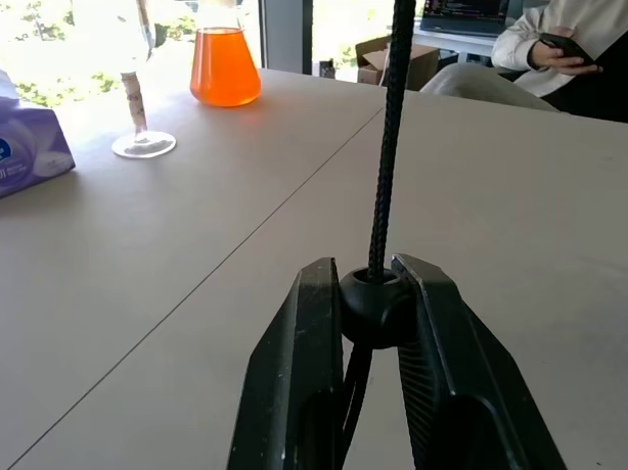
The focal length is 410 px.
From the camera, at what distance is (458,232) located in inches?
12.13

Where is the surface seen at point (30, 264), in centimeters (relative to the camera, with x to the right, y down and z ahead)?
(-19.1, 2.0, 27.3)

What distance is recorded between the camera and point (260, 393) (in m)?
0.061

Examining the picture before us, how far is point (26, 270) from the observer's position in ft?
0.878

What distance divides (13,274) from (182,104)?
347 millimetres

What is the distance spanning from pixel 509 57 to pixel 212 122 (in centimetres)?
93.2

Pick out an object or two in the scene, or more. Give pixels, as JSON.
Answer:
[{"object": "cord", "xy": [388, 136]}]

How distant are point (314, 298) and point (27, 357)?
209 millimetres

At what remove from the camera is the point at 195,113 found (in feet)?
1.707

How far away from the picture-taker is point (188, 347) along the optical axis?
0.219m

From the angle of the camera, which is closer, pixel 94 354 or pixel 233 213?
pixel 94 354

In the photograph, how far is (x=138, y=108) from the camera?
1.352ft

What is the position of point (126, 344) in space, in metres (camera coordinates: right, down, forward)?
(-0.102, 0.060, 0.220)

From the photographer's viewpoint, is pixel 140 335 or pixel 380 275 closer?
pixel 380 275

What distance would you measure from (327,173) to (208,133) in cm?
16.9

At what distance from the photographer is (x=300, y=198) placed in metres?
0.349

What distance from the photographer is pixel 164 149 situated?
0.429m
